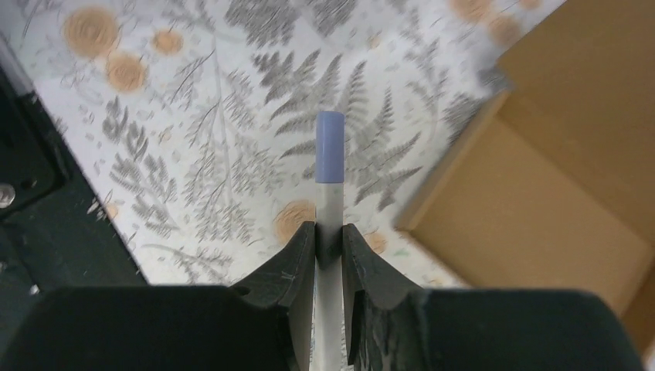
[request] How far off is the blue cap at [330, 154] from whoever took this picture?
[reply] Somewhere near 14.0cm.
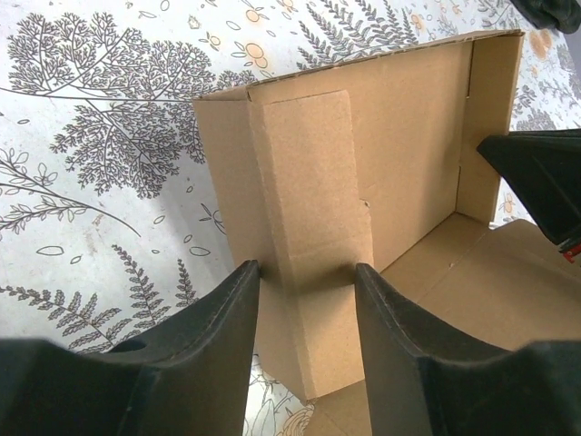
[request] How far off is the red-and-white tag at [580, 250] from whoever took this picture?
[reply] Somewhere near 21.4cm.
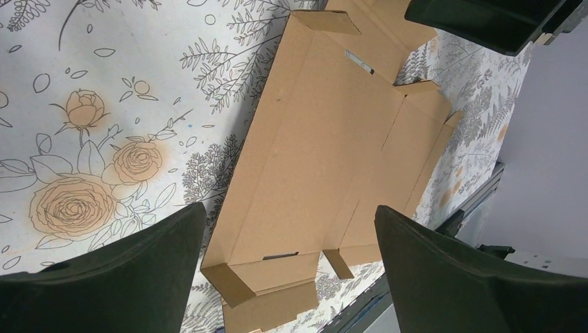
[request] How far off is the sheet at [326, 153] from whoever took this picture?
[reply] Somewhere near 28.5cm.
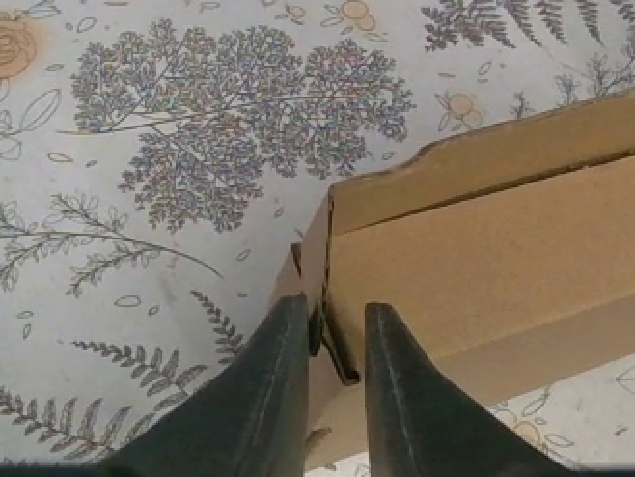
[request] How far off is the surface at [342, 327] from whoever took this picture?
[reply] Somewhere near 15.9cm.
